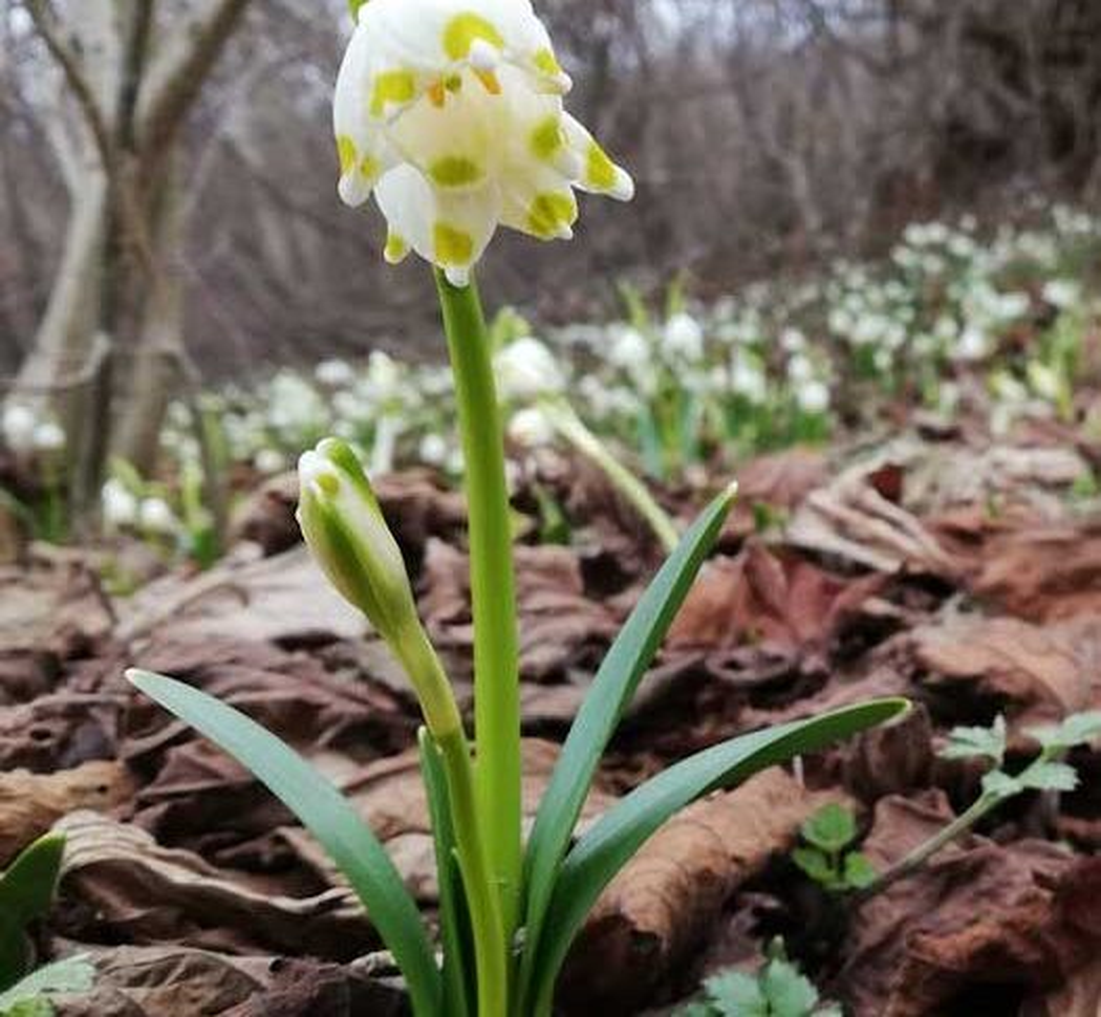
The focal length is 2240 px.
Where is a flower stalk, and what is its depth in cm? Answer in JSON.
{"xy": [487, 592], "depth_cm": 28.5}
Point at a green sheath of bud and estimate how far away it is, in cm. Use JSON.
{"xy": [370, 569], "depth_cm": 26.5}
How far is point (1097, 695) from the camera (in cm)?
38.0
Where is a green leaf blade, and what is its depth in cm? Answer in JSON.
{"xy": [611, 713], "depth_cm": 29.5}
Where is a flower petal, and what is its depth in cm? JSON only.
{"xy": [439, 221], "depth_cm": 26.6}
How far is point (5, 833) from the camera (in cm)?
33.6
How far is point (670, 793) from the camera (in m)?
0.284
